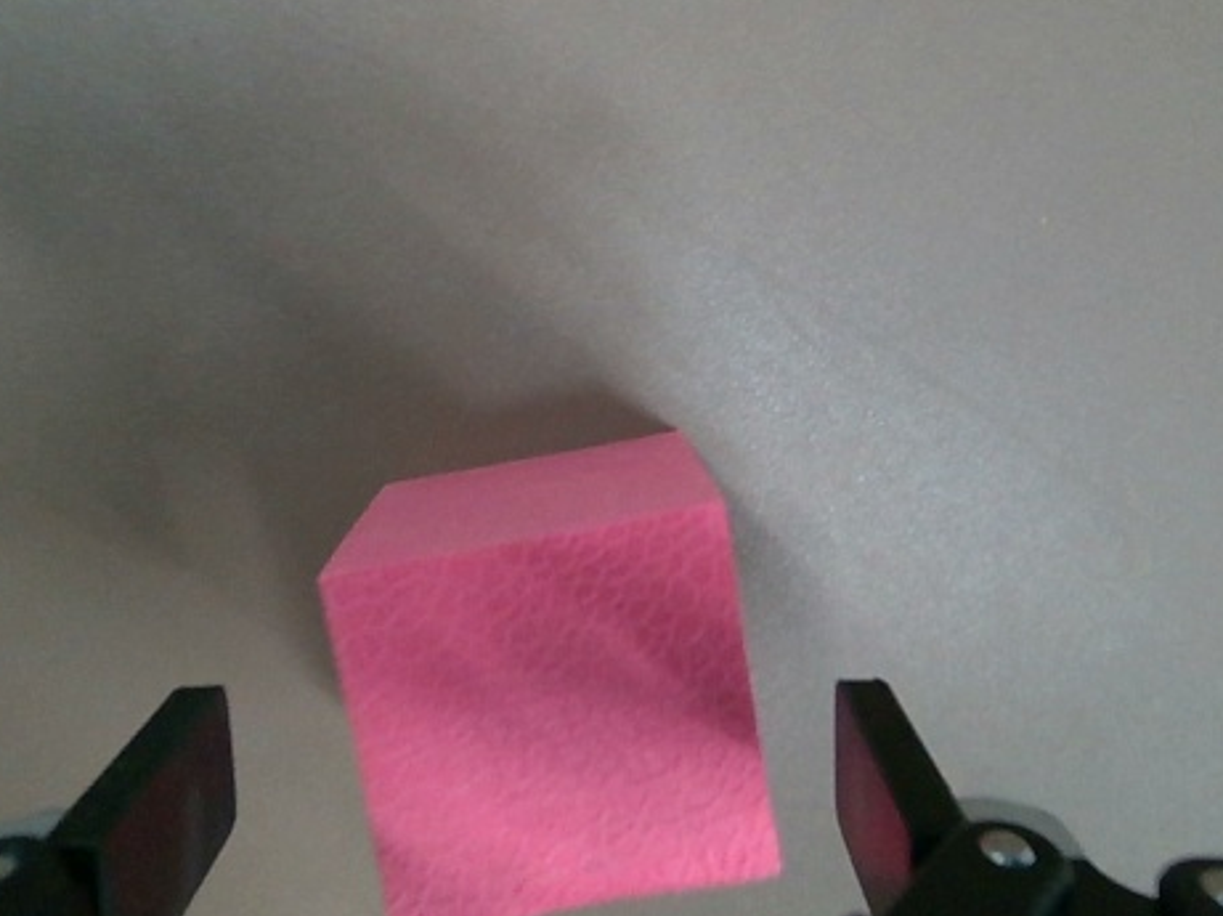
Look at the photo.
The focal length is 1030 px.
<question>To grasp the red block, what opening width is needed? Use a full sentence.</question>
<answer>To fit around the red block, the fingers should spread 5.9 cm.</answer>
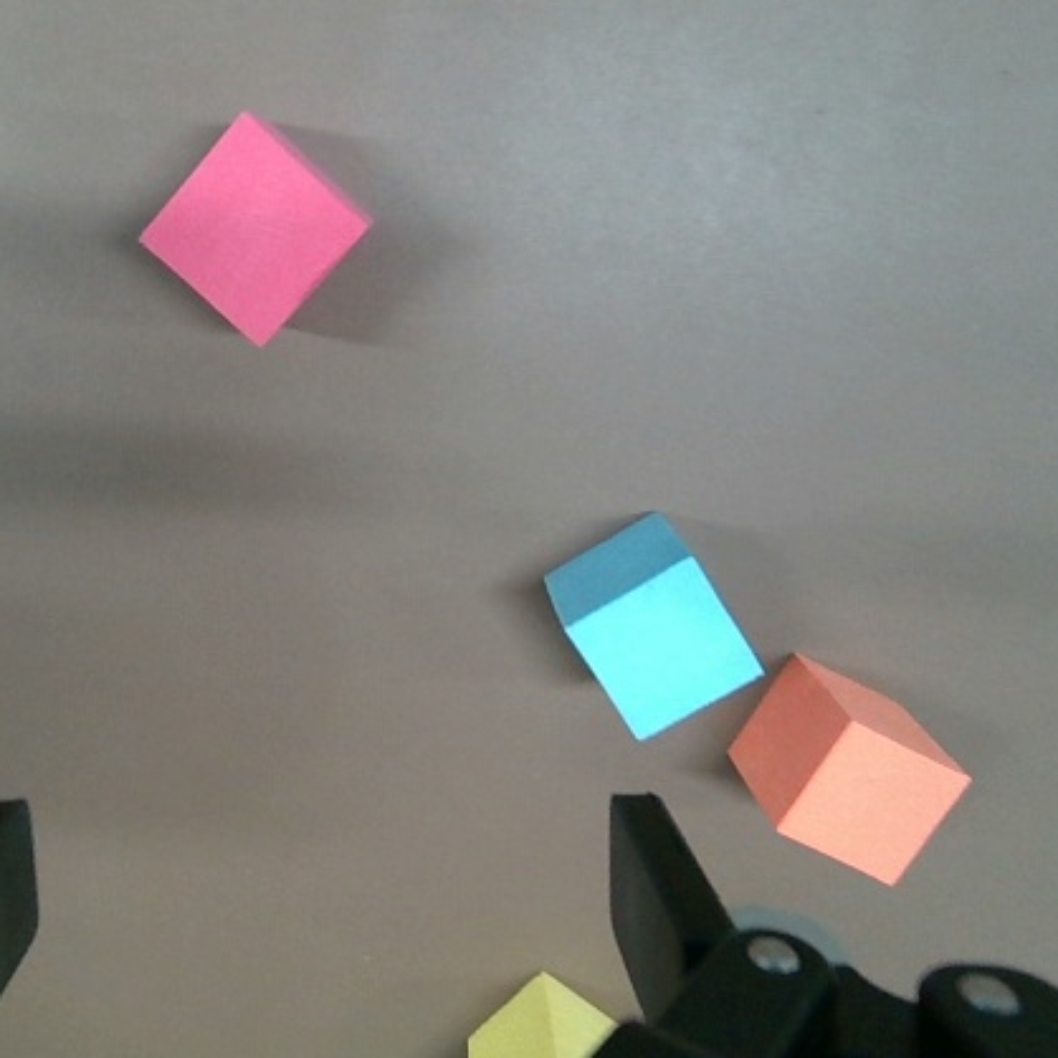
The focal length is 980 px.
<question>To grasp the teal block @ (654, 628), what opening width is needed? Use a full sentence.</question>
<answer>To fit around the teal block @ (654, 628), the fingers should spread 5.8 cm.</answer>
